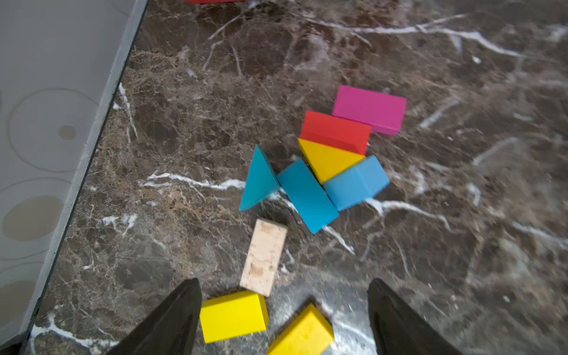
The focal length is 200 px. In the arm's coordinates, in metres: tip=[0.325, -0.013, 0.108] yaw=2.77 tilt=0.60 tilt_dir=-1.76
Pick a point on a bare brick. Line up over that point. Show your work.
Bare brick: at (264, 256)
Spot straight below the gripper: (294, 246)
Gap right in the image ≈ -0.027 m
Gap up in the image ≈ -0.007 m
Image right, in the arm's axes = (cos(yaw), sin(yaw)) = (cos(2.77), sin(2.77)) = (-0.932, 0.363)
Image up, in the arm's axes = (-sin(yaw), cos(yaw)) = (-0.363, -0.932)
Move = gap right * image right + gap up * image up = -0.027 * (-0.932, 0.363) + (-0.007) * (-0.363, -0.932) = (0.028, -0.003) m
Goal = tip + move = (0.325, -0.013) + (0.028, -0.003) = (0.353, -0.016) m
Distance to move = sqrt(0.028^2 + (-0.003)^2) = 0.028 m
Lined up to begin with (within 0.02 m)? 0.028 >= 0.02, so no
